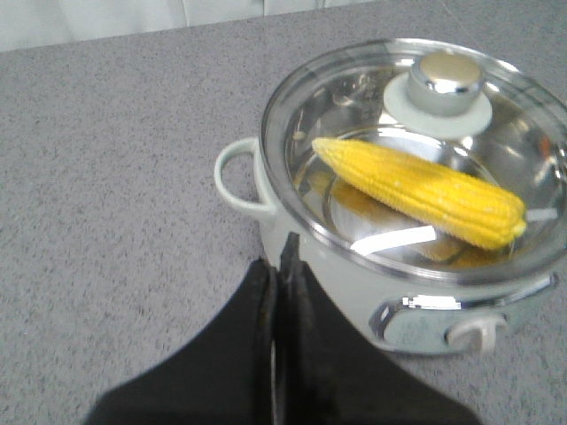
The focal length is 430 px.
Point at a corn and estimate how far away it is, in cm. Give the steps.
Location: (473, 210)
Opposite edges: (312, 141), (522, 231)
Apparent span = sqrt((522 - 312)^2 + (231 - 141)^2) = 228 px
Physical span ≈ 18.5 cm
Distance = focal length * physical span / apparent span = 430 * 18.5 / 228 = 34.9 cm
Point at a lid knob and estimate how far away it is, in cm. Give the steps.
Location: (446, 79)
Opposite edges: (408, 77), (480, 90)
Apparent span = sqrt((480 - 408)^2 + (90 - 77)^2) = 73 px
Physical span ≈ 4.4 cm
Distance = focal length * physical span / apparent span = 430 * 4.4 / 73 = 25.9 cm
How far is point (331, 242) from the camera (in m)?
0.263
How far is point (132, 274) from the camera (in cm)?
40.1
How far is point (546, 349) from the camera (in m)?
0.358
